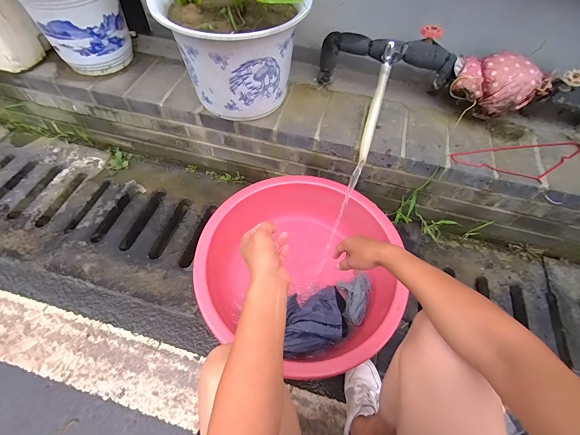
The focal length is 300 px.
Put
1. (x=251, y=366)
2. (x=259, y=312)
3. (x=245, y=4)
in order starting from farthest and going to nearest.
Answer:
(x=245, y=4)
(x=259, y=312)
(x=251, y=366)

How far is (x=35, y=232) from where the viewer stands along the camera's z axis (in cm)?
94.3

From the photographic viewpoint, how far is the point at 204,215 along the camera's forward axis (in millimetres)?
1009

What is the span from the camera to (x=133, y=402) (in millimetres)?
703

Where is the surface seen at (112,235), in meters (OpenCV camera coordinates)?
(-0.559, 0.057, 0.941)

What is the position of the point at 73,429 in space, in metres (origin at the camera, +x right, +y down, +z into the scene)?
(-0.483, 0.471, 0.666)

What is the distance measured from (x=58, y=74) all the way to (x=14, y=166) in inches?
15.63

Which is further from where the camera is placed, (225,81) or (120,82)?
(120,82)

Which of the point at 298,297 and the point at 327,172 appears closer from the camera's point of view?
the point at 298,297

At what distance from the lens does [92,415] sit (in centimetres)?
68.3

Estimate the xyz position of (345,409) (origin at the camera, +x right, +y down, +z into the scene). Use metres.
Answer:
(0.131, 0.454, 0.707)

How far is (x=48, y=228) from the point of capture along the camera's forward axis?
0.953 metres

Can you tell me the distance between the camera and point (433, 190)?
0.885 metres

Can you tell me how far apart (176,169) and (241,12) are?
1.904 feet

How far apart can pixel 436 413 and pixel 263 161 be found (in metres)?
0.785

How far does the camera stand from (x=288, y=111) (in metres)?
0.898

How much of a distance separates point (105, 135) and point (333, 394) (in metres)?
1.120

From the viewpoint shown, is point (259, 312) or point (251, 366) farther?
point (259, 312)

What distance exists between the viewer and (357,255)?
525 millimetres

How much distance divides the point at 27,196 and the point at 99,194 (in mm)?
231

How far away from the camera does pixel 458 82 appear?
78.0 cm

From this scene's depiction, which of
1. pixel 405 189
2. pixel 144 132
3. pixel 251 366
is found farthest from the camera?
pixel 144 132
